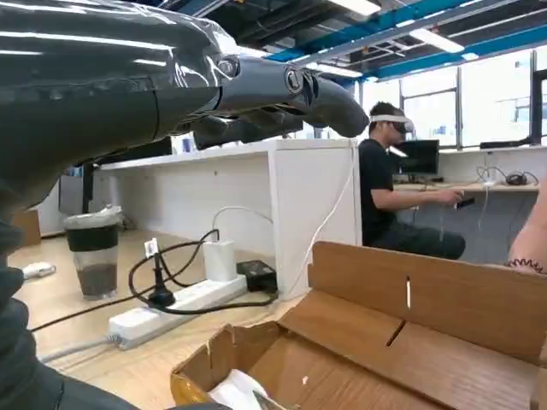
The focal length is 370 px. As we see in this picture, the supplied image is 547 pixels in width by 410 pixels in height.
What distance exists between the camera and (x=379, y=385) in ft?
0.785

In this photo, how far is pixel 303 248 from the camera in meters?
0.603

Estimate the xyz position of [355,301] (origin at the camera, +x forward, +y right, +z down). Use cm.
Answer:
(30.9, 6.7, 8.0)

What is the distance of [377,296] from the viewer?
0.963 ft

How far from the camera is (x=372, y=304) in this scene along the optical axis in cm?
29.7

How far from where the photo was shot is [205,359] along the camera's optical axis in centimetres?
25.9

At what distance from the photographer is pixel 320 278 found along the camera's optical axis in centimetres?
33.2

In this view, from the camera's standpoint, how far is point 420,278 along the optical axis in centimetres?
26.7

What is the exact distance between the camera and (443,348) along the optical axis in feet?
0.809

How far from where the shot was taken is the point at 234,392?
0.832 feet

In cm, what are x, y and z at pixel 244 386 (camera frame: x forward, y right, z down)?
(25.7, -2.1, 12.7)
